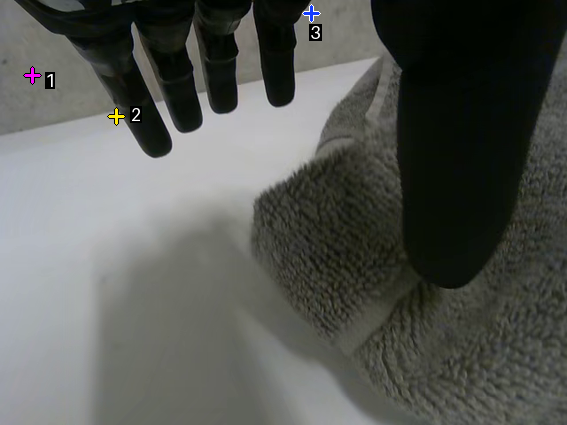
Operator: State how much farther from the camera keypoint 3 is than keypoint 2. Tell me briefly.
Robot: My estimate is 13.8 cm.
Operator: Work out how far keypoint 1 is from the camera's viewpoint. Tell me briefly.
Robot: Approximately 53.4 cm.
